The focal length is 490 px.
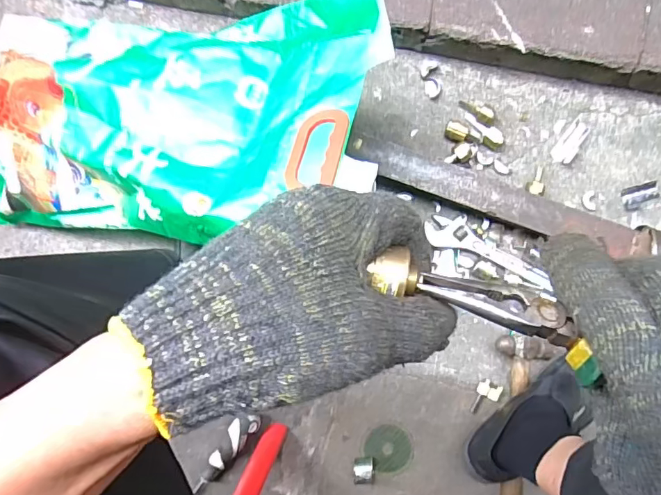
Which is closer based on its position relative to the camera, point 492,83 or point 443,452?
point 443,452

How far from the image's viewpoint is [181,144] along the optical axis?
58.0 centimetres

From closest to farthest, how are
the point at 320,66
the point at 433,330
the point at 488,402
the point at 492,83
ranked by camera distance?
the point at 433,330, the point at 320,66, the point at 488,402, the point at 492,83

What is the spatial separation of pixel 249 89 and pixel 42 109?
281 millimetres

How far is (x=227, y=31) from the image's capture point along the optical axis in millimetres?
646

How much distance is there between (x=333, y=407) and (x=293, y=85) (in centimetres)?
43.6

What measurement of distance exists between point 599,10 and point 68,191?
803mm

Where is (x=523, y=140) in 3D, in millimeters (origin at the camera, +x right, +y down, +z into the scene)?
(304, -168, 746)

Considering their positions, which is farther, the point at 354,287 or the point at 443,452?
the point at 443,452

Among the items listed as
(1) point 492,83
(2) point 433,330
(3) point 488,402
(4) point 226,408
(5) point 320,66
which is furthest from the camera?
(1) point 492,83

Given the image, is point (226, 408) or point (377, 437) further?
point (377, 437)

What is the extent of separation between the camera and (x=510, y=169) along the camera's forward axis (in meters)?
0.741

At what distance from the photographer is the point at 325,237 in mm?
182

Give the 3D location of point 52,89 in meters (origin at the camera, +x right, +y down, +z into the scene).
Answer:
(-0.342, -0.196, 0.641)

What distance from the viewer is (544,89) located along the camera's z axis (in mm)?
742

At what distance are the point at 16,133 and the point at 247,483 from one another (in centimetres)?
56.0

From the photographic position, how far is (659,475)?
157mm

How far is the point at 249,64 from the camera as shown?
0.592 m

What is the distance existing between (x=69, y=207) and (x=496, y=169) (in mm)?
624

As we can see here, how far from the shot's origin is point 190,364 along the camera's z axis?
0.166 meters

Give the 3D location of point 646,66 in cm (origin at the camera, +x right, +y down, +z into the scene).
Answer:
(46.0, -26.3, 67.4)

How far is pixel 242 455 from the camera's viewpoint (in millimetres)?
679

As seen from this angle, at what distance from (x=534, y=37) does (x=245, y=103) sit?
0.428 metres
